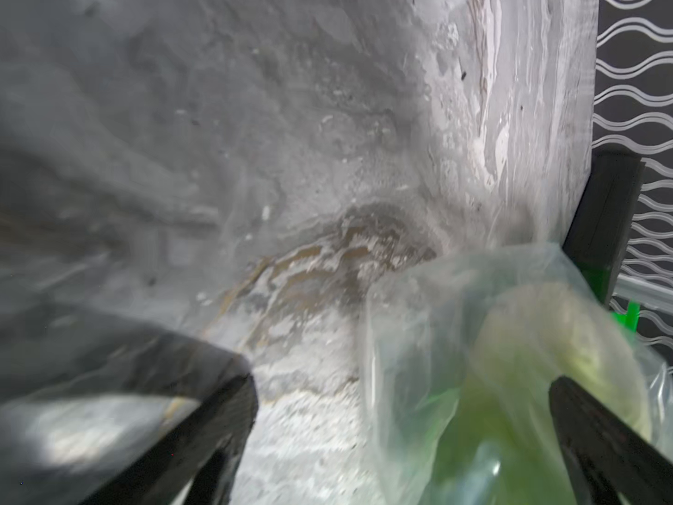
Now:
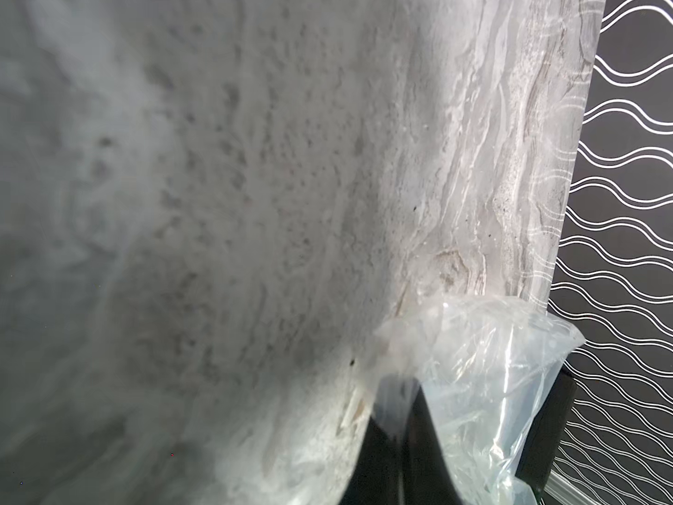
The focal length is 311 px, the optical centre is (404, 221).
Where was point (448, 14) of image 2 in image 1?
out of view
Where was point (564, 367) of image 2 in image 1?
[629, 146]
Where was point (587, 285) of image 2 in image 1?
[652, 5]
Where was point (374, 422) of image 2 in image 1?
moved
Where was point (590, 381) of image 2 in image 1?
[663, 151]
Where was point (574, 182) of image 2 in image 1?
out of view
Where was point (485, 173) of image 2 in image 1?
out of view
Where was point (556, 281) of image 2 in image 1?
[607, 23]
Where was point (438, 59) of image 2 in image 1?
out of view
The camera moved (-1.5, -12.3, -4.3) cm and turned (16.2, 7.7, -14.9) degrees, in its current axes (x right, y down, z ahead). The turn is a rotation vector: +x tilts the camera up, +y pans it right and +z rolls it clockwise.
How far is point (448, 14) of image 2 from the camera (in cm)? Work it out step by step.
In image 1: out of view, so can't triangulate
Depth ≈ 9.7 cm
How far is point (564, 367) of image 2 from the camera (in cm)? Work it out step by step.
In image 1: (629, 146)
Lens distortion: small, but non-square pixels can throw off triangulation
Depth ≈ 53.3 cm
